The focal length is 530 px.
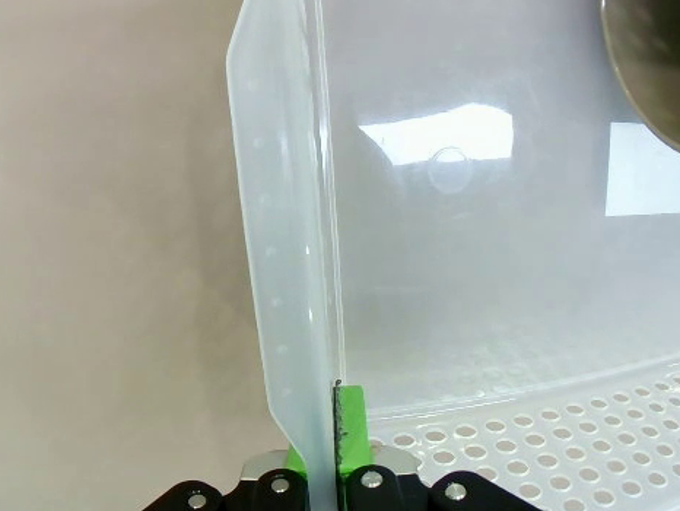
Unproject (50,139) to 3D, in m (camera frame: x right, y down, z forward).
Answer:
(-0.099, -0.041, 0.160)

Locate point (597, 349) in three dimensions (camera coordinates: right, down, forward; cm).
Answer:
(11.8, 4.2, 21.9)

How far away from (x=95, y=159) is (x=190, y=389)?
0.312 ft

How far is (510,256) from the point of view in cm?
19.9

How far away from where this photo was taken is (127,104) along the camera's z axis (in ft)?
0.531

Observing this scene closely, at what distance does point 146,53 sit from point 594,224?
0.600 feet

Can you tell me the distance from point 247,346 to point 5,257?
99mm

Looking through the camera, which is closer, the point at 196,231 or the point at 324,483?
the point at 324,483

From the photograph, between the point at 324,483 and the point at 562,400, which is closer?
the point at 324,483

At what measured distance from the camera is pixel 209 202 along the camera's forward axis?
17.8 centimetres

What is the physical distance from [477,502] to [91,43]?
17.1cm

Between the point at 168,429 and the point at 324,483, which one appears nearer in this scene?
the point at 324,483

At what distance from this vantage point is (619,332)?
219 millimetres

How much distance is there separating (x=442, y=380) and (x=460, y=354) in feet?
0.043

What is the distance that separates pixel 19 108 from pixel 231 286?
0.328ft

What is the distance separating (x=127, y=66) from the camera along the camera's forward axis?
0.158 metres

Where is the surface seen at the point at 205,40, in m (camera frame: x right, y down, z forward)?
(-0.043, -0.071, 0.160)

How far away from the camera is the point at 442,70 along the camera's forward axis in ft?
0.565

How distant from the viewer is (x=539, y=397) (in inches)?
8.45

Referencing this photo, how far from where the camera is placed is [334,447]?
110mm

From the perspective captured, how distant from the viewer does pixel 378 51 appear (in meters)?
0.167
